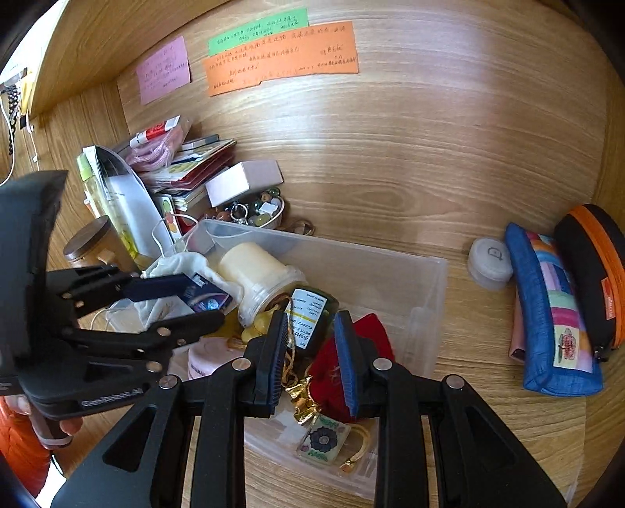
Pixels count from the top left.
> Estimate how far point <353, 60> lies from point <211, 149> in the physical scene. Use metres.
About 0.201 m.
> What's the z-distance of point <232, 187> from the camera? Use metres.
About 0.263 m.
> Which would the camera see as farther away: point <251, 112> or point <250, 397>?
Point <251, 112>.
> Am I right that point <353, 60> is closer to the camera than point <434, 186>, or not? Return a boolean.
True
